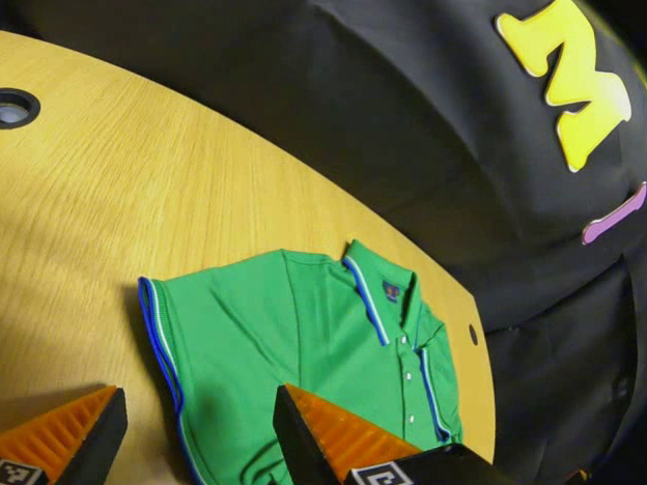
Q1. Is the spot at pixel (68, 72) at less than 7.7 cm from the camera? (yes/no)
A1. No.

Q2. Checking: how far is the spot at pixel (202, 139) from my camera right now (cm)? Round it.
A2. 26 cm, roughly.

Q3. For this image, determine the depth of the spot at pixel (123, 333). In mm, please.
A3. Approximately 126 mm.

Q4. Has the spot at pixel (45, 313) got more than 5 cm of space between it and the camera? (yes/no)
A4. Yes.

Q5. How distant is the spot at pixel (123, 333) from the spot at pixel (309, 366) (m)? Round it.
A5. 0.12 m or so.

